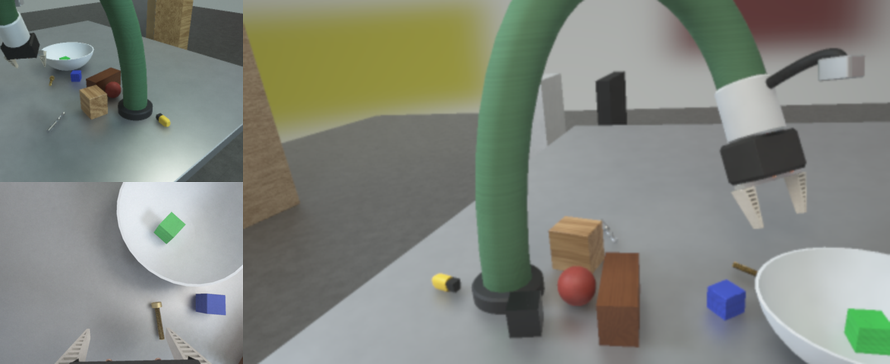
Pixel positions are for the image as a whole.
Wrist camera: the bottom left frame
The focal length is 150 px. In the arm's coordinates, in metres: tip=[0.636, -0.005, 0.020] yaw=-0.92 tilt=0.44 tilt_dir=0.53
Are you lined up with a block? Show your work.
Block: pixel (210, 303)
Spot straight below the gripper: (123, 322)
Error right in the image ≈ 0.120 m
Error up in the image ≈ 0.027 m
Image right, in the arm's axes = (cos(yaw), sin(yaw)) = (cos(-0.92), sin(-0.92)) = (0.606, -0.796)
Image up, in the arm's axes = (-sin(yaw), cos(yaw)) = (0.796, 0.606)
Move = error right × image right + error up × image up = 0.120 × (0.606, -0.796) + 0.027 × (0.796, 0.606) = (0.094, -0.079) m
Goal = tip + move = (0.636, -0.005) + (0.094, -0.079) = (0.730, -0.084) m
Distance to move = √(0.094² + (-0.079)²) = 0.123 m
Lined up (within 0.02 m)? 0.123 ≥ 0.02, so no
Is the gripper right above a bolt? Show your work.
Bolt: pixel (159, 318)
Spot straight below the gripper: (123, 322)
Error right in the image ≈ 0.051 m
Error up in the image ≈ 0.006 m
Image right, in the arm's axes = (cos(yaw), sin(yaw)) = (cos(-0.92), sin(-0.92)) = (0.606, -0.796)
Image up, in the arm's axes = (-sin(yaw), cos(yaw)) = (0.796, 0.606)
Move = error right × image right + error up × image up = 0.051 × (0.606, -0.796) + 0.006 × (0.796, 0.606) = (0.036, -0.037) m
Goal = tip + move = (0.636, -0.005) + (0.036, -0.037) = (0.672, -0.042) m
Distance to move = √(0.036² + (-0.037)²) = 0.052 m
Lined up (within 0.02 m)? 0.052 ≥ 0.02, so no
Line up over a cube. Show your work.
Cube: pixel (169, 227)
Spot straight below the gripper: (123, 322)
Error right in the image ≈ 0.065 m
Error up in the image ≈ 0.135 m
Image right, in the arm's axes = (cos(yaw), sin(yaw)) = (cos(-0.92), sin(-0.92)) = (0.606, -0.796)
Image up, in the arm's axes = (-sin(yaw), cos(yaw)) = (0.796, 0.606)
Move = error right × image right + error up × image up = 0.065 × (0.606, -0.796) + 0.135 × (0.796, 0.606) = (0.147, 0.030) m
Goal = tip + move = (0.636, -0.005) + (0.147, 0.030) = (0.783, 0.025) m
Distance to move = √(0.147² + 0.030²) = 0.150 m
Lined up before the move (within 0.02 m)? 0.150 ≥ 0.02, so no
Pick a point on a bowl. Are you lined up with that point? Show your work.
Bowl: pixel (202, 235)
Spot straight below the gripper: (123, 322)
Error right in the image ≈ 0.131 m
Error up in the image ≈ 0.136 m
Image right, in the arm's axes = (cos(yaw), sin(yaw)) = (cos(-0.92), sin(-0.92)) = (0.606, -0.796)
Image up, in the arm's axes = (-sin(yaw), cos(yaw)) = (0.796, 0.606)
Move = error right × image right + error up × image up = 0.131 × (0.606, -0.796) + 0.136 × (0.796, 0.606) = (0.188, -0.022) m
Goal = tip + move = (0.636, -0.005) + (0.188, -0.022) = (0.824, -0.027) m
Distance to move = √(0.188² + (-0.022)²) = 0.189 m
Lined up (within 0.02 m)? 0.189 ≥ 0.02, so no
